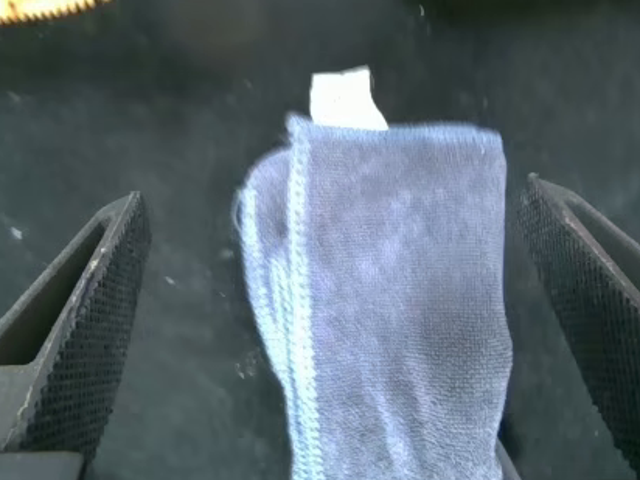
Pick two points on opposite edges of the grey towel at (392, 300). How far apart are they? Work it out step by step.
True size ≈ 8.7 cm
Opposite edges: (252, 304), (502, 298)
Size in pixels = √((502 − 252)² + (304 − 298)²) = 250 px
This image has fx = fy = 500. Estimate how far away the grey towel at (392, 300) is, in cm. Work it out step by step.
Distance = focal length × true size ÷ size in pixels = 500 × 8.7 ÷ 250 = 17.4 cm
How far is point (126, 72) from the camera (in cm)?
18.6
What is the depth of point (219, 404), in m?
0.194
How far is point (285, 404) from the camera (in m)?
0.198
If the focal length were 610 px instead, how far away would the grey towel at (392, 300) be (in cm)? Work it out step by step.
Distance = focal length × true size ÷ size in pixels = 610 × 8.7 ÷ 250 = 21.2 cm
